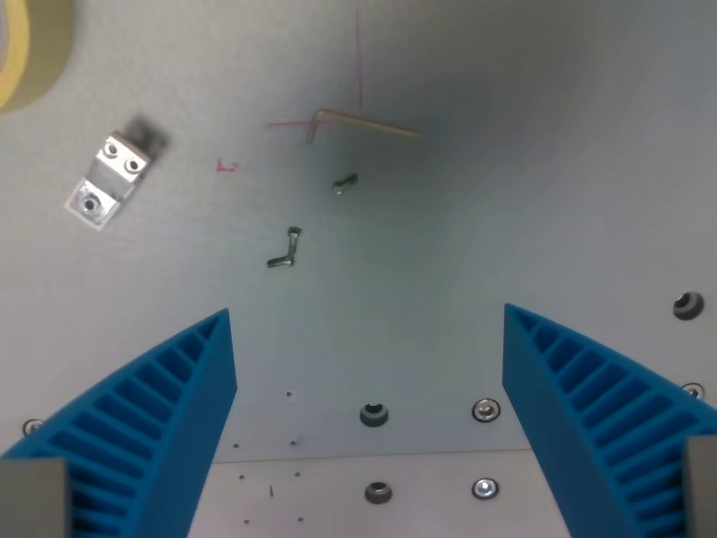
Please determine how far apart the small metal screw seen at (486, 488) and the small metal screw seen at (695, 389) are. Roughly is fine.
6in
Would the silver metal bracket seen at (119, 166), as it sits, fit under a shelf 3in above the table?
Yes
